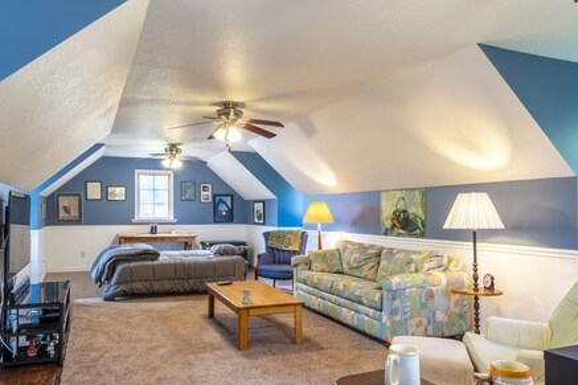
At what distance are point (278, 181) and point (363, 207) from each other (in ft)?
8.70

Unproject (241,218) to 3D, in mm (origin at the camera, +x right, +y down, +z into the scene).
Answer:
(-1153, 634, 10373)

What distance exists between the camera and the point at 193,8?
101 inches

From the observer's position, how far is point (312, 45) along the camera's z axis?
3.19 m

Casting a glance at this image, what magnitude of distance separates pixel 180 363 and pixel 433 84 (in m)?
3.21

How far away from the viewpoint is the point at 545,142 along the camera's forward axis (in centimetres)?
365

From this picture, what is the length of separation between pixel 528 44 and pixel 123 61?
2940mm

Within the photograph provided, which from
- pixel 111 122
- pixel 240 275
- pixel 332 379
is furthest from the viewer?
pixel 240 275

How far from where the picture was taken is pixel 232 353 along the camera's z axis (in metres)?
3.84

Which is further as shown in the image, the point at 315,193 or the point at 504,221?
the point at 315,193

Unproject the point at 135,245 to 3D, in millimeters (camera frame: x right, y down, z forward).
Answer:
(-2463, 848, 6855)

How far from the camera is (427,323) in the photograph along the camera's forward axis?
4.25 m

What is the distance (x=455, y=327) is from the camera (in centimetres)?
440

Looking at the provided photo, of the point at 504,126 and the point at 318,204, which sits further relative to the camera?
the point at 318,204

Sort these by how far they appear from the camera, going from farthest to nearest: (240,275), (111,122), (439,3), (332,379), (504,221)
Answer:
(240,275) → (111,122) → (504,221) → (332,379) → (439,3)

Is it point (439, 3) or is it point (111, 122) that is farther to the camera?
point (111, 122)

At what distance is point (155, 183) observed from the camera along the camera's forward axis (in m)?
9.63

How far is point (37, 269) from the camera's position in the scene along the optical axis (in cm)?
705

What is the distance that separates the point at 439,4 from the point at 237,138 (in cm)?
349

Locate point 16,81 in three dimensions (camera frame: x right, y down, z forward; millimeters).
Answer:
(-1376, -560, 2136)

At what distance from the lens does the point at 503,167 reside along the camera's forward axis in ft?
13.6

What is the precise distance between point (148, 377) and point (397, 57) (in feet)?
10.3

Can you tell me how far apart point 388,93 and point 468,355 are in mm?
2502
